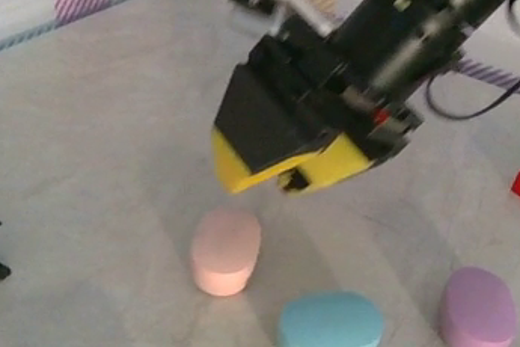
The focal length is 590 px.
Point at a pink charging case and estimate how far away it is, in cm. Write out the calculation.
Position in the image: (226, 240)
Endpoints: (226, 208), (226, 296)
Size in pixels = 296 - 208 = 88 px
Physical size: about 5.7 cm
Depth = focal length * physical size / size in pixels = 590 * 5.7 / 88 = 38.2 cm
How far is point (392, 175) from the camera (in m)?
0.487
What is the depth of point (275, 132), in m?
0.298
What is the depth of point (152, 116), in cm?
51.0
